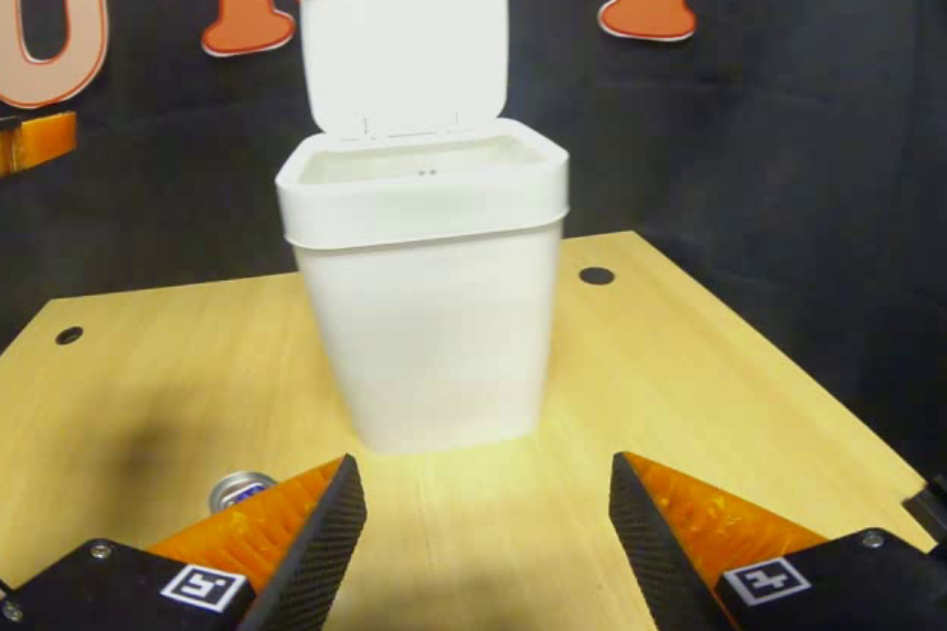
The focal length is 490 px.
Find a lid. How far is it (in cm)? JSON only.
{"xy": [403, 14], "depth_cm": 38.6}
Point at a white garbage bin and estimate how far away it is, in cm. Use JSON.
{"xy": [423, 186], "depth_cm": 27.6}
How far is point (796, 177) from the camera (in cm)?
65.6
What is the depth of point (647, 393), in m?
0.45
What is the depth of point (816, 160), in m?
0.63
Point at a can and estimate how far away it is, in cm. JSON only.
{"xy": [240, 483], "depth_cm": 24.2}
